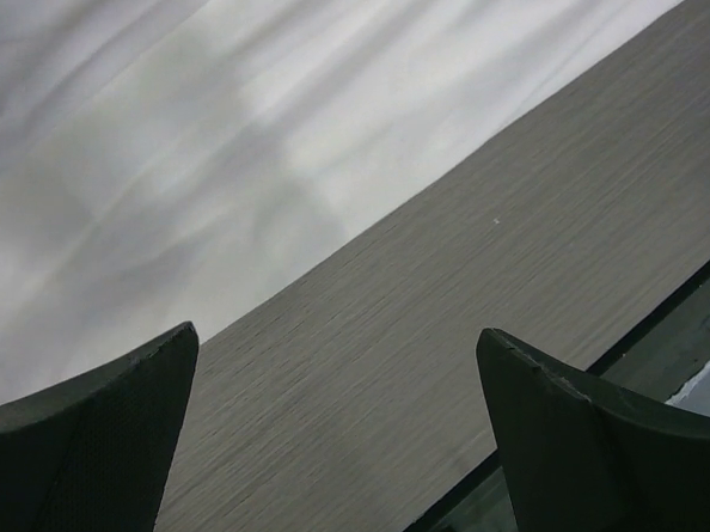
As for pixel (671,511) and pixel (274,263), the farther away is pixel (274,263).
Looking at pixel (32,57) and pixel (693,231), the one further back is pixel (693,231).
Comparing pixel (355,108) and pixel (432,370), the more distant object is pixel (432,370).
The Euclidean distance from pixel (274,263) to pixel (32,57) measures 4 inches.
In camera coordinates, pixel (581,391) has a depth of 4 inches.
